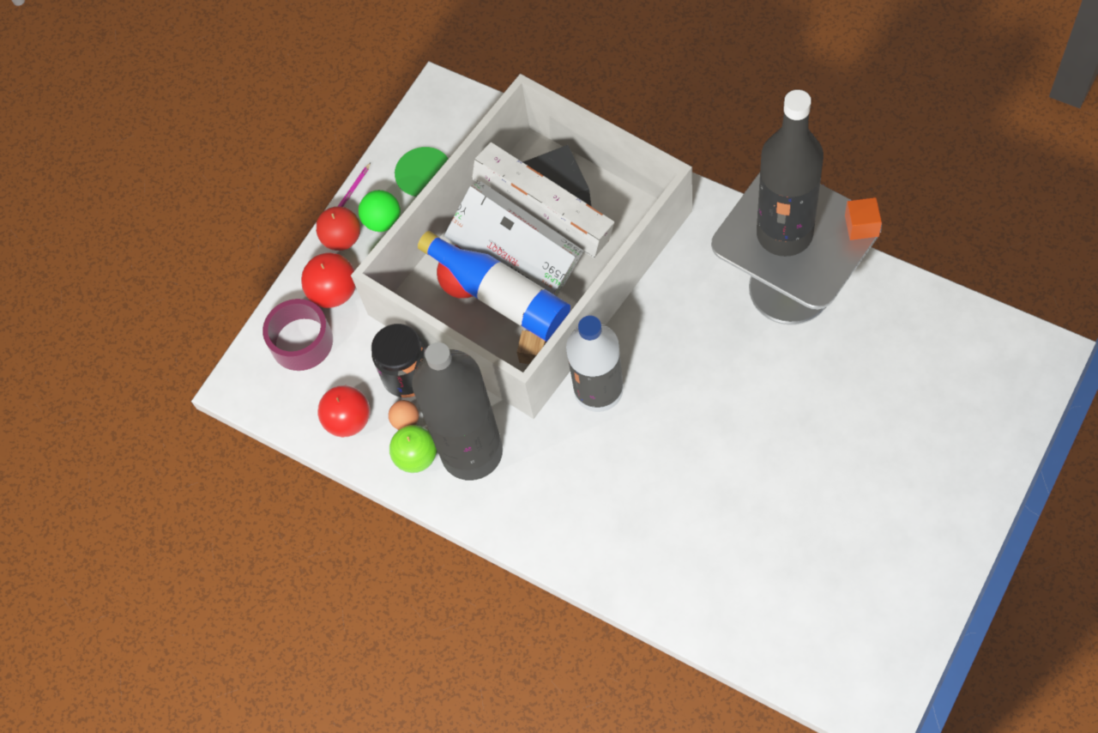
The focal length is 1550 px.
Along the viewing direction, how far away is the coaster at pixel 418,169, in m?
Around 2.35 m.

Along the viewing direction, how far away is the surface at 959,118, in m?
Around 3.33 m.

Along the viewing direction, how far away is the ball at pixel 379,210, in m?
Around 2.26 m.

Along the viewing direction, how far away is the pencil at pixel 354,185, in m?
Around 2.34 m.

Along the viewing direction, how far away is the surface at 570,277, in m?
Around 2.25 m.

